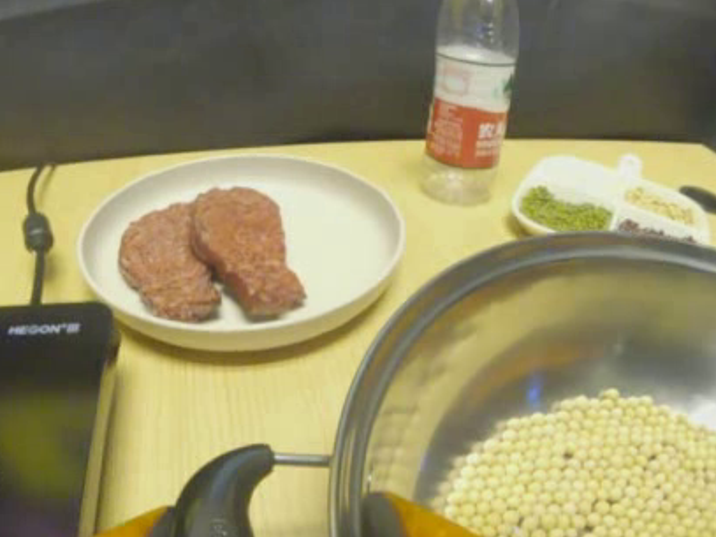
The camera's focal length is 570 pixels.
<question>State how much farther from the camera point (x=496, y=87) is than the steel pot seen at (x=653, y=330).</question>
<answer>5.6 in</answer>
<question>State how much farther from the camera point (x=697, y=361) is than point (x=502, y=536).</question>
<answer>2.1 in</answer>
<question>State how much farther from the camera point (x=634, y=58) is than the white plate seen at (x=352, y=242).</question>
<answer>6.1 in</answer>
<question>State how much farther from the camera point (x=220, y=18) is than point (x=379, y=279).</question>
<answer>5.2 in</answer>
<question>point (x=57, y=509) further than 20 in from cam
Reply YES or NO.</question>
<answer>NO</answer>
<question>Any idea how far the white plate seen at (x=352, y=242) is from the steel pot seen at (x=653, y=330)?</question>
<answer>8.6 in</answer>
